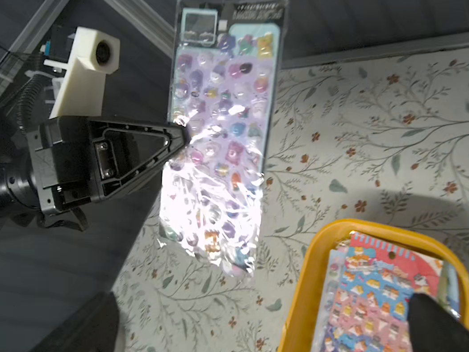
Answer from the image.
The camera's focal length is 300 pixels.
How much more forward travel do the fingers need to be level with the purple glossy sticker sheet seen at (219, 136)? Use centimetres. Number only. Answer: 14.4
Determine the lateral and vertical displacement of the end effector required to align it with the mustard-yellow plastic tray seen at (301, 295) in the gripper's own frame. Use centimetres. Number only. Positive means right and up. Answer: (3.9, -20.7)
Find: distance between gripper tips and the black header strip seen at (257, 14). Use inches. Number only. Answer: 7.0
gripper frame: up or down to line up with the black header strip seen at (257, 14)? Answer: up
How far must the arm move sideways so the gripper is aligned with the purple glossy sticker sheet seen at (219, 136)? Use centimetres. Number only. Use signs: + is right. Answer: -3.6
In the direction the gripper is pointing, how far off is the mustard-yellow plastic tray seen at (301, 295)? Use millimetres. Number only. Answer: 165
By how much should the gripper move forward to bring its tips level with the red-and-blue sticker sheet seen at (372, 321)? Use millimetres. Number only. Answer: 129
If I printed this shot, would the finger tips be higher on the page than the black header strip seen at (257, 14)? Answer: no
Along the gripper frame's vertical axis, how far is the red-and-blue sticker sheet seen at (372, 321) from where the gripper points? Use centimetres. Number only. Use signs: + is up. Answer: -19.4
